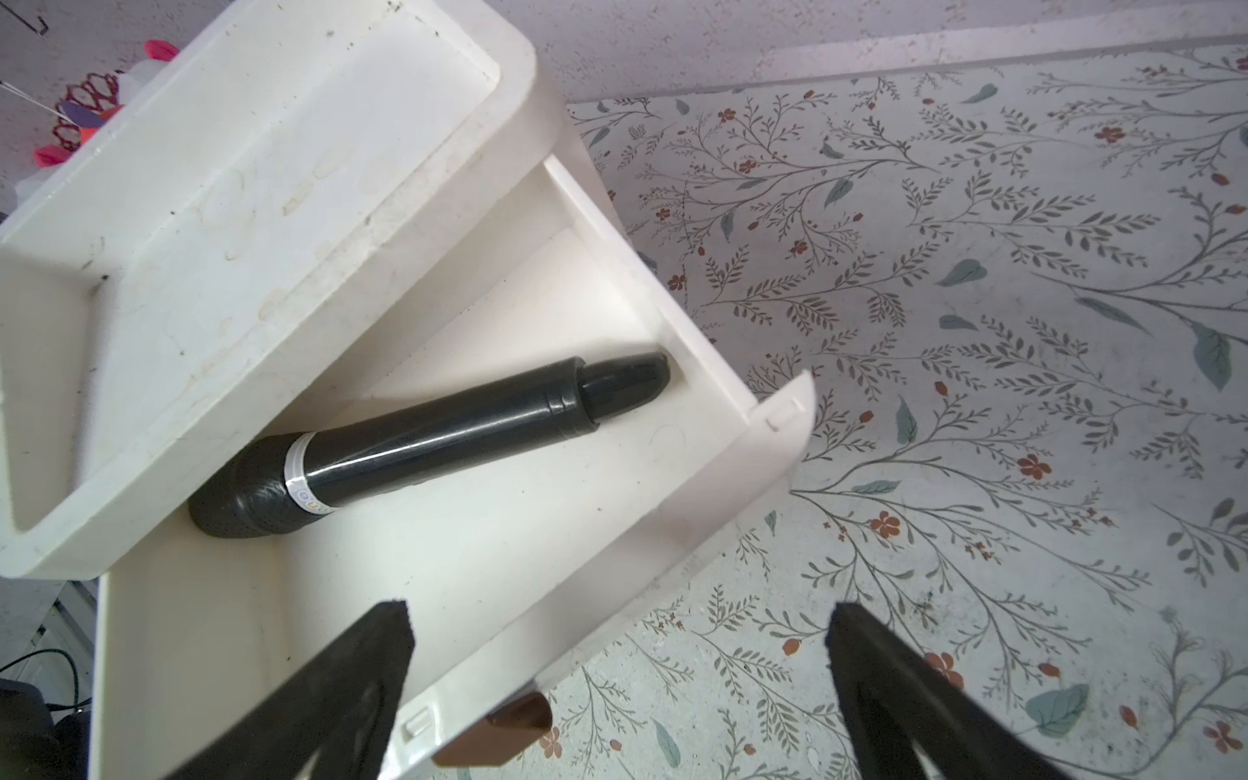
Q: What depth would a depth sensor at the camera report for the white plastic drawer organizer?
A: About 195 millimeters.
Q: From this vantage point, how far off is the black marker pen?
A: About 193 millimeters.
